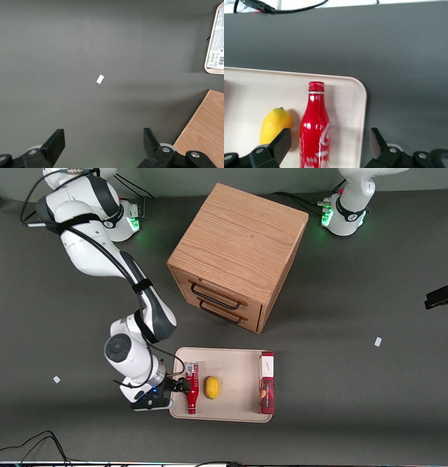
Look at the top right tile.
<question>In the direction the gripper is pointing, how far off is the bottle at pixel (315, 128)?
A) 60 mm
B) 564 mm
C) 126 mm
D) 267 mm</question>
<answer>A</answer>
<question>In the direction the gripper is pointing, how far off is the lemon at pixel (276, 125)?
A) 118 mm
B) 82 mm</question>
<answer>B</answer>
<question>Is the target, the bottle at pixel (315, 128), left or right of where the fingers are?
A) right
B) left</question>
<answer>B</answer>
